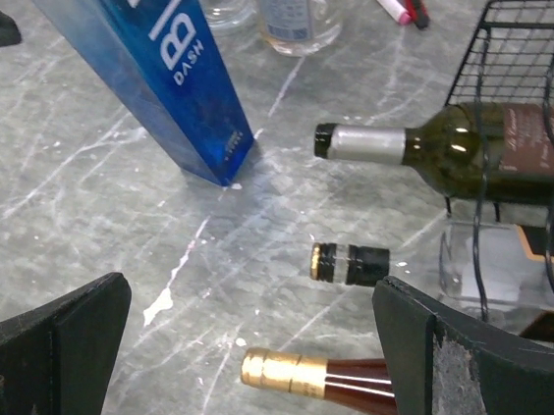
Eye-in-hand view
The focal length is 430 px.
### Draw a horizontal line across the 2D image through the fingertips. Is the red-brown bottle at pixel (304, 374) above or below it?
below

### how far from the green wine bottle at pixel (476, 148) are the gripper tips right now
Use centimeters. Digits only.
23.2

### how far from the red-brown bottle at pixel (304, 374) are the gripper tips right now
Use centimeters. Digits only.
17.3

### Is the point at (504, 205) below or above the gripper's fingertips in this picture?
above

